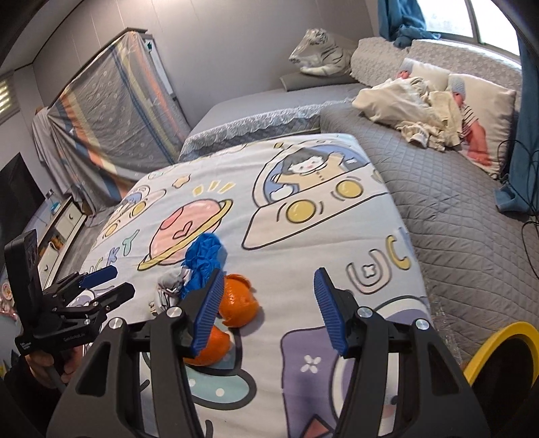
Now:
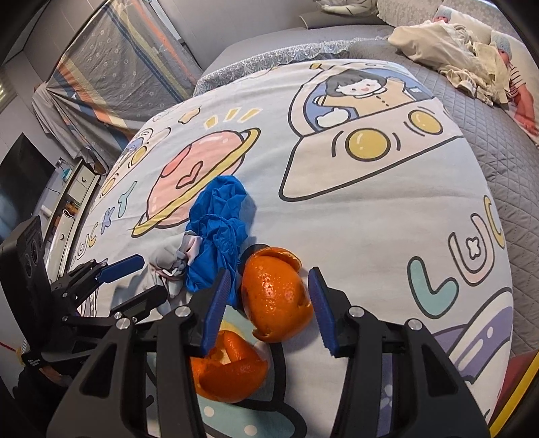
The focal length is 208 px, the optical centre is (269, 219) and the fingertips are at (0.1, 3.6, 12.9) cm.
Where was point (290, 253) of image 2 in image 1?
[244, 277]
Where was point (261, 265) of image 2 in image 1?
[227, 283]
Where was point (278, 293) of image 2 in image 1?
[237, 299]
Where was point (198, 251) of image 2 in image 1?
[190, 278]
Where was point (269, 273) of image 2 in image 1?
[232, 287]
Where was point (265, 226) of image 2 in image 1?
[232, 264]
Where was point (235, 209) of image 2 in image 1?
[214, 253]
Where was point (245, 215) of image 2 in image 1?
[220, 258]
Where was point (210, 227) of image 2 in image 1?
[198, 264]
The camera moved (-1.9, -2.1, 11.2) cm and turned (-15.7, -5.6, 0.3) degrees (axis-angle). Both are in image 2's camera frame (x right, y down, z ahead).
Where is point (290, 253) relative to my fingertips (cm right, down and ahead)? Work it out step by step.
Same point in image 1: (244, 277)
Lens distortion: too large to triangulate
Estimated depth ≈ 13.6 cm
Right of the camera = (x - centre x) · depth / focal length = (290 - 269) · 13.6 / 208 = 1.4 cm
Down from the camera = (y - centre y) · depth / focal length = (253 - 219) · 13.6 / 208 = 2.2 cm
Offset = (right, down, depth) - fingertips = (1.4, 2.2, 13.6) - (0.1, 3.6, 12.9) = (1.3, -1.4, 0.7) cm
If I closed now, would that point be between the fingertips? maybe
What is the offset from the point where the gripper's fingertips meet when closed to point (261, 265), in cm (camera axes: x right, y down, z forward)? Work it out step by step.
Same point in image 1: (227, 283)
Lens distortion: too large to triangulate
Estimated depth ≈ 12.9 cm
Right of the camera = (x - centre x) · depth / focal length = (261 - 269) · 12.9 / 208 = -0.5 cm
Down from the camera = (y - centre y) · depth / focal length = (265 - 219) · 12.9 / 208 = 2.9 cm
Offset = (right, down, depth) - fingertips = (-0.5, 2.9, 12.9) - (0.1, 3.6, 12.9) = (-0.6, -0.7, 0.0) cm
If I closed now, would that point be between the fingertips? yes
